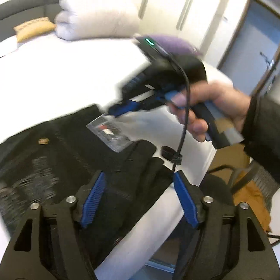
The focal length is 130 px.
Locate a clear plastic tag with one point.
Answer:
(108, 133)

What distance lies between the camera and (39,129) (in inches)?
8.64

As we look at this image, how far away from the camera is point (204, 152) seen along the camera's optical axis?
0.303m

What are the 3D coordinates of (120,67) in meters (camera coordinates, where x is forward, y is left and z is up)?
(0.461, 0.075, 0.279)

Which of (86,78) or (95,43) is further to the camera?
(95,43)

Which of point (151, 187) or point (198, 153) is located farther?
point (198, 153)

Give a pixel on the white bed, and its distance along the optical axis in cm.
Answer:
(57, 75), 36.0 cm

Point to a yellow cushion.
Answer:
(33, 28)

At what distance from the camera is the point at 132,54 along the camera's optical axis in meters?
0.602

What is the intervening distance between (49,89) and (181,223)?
1.548ft

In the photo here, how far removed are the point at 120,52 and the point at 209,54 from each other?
90.11 inches

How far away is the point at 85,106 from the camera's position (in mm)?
292

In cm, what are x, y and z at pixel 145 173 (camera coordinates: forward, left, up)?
(21.9, -1.0, -5.5)

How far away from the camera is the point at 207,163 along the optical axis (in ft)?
0.941

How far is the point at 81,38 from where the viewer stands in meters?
0.717

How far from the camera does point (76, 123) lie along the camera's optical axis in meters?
0.252

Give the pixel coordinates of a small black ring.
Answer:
(168,151)

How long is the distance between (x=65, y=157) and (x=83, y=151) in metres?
0.035

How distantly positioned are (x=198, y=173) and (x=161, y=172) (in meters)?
0.093

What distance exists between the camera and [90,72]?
401 mm

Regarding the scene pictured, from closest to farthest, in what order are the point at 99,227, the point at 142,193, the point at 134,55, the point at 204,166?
the point at 99,227, the point at 142,193, the point at 204,166, the point at 134,55
